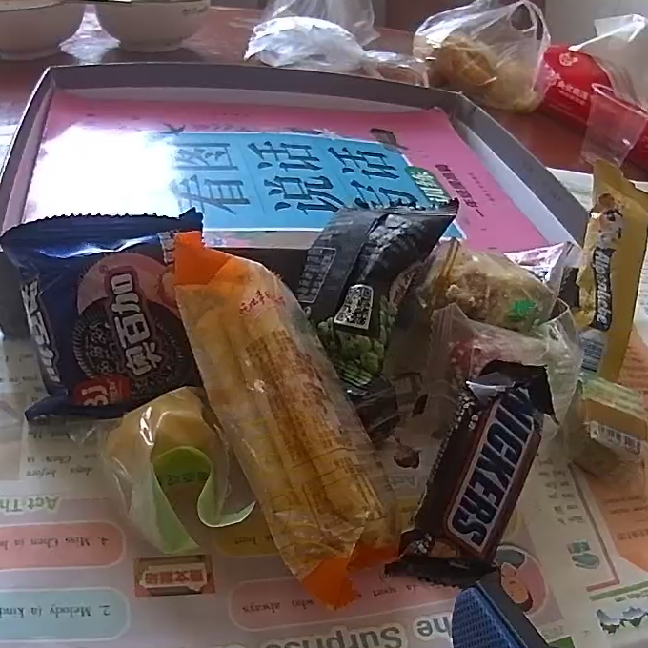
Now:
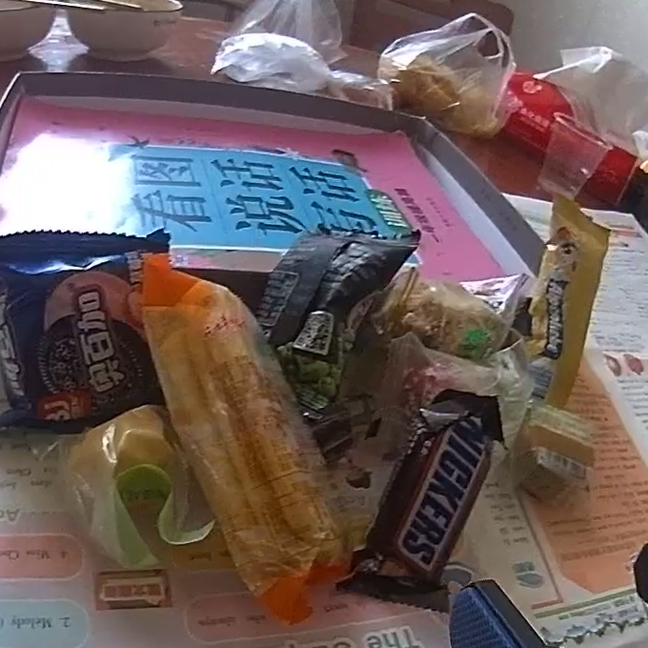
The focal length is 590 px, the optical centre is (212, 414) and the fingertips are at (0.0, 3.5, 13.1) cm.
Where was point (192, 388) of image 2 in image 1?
[229, 366]
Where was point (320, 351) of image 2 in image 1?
[361, 325]
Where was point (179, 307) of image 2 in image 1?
[213, 284]
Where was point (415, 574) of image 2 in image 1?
[467, 555]
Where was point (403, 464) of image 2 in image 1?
[451, 440]
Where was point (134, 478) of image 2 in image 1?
[174, 461]
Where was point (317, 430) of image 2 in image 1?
[361, 407]
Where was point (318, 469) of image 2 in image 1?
[363, 447]
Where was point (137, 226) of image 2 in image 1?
[172, 209]
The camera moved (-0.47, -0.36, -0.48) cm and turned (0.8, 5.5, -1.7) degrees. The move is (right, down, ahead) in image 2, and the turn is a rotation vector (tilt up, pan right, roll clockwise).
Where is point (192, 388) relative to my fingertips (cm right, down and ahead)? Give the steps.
In image 1: (229, 366)
Lens distortion: small
Corrected for the turn = (229, 366) rotated by (-0.8, -5.5, 1.7) degrees = (174, 374)
Shift in x = 174 - 192 = -18 px
Pixels from centre = 174 - 212 = -38 px
Depth = (focal length · move right - pixels from centre · move ahead) / shift = (590 · (-0.47) - (-38) · (-0.48)) / (-18) = (-277.3 - 18.24) / (-18) = -295.54 / (-18) = 16.4 cm
Right of the camera = (x - centre x) · depth / focal length = (192 - 212) · 16.4 / 590 = -0.6 cm
Down from the camera = (y - centre y) · depth / focal length = (388 - 414) · 16.4 / 590 = -0.7 cm
From the fingertips = (right, down, depth) - fingertips = (-0.6, -0.7, 16.4) - (0.0, 3.5, 13.1) = (-0.6, -4.2, 3.3) cm
If I closed now, would that point be between the fingertips? no
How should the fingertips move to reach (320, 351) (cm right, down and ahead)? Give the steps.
In image 1: (361, 325)
Lens distortion: too large to triangulate
Estimated depth ≈ 18.3 cm
Right of the camera = (x - centre x) · depth / focal length = (320 - 212) · 18.3 / 590 = 3.3 cm
Down from the camera = (y - centre y) · depth / focal length = (351 - 414) · 18.3 / 590 = -2.0 cm
From the fingertips = (right, down, depth) - fingertips = (3.3, -2.0, 18.3) - (0.0, 3.5, 13.1) = (3.3, -5.5, 5.2) cm
If I closed now, would that point be between the fingertips? no
